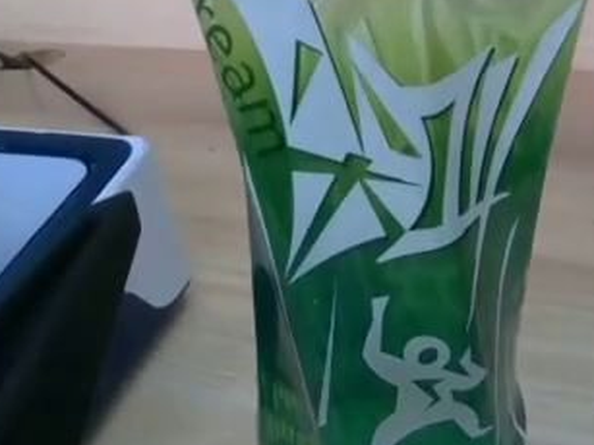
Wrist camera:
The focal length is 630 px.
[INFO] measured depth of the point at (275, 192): 4.0 inches
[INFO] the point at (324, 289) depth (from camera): 4.2 inches
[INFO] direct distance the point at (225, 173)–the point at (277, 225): 9.3 inches
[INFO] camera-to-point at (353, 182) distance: 3.7 inches
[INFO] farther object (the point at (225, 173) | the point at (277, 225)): The point at (225, 173)
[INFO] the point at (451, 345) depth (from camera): 4.5 inches
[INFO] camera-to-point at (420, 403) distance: 4.7 inches
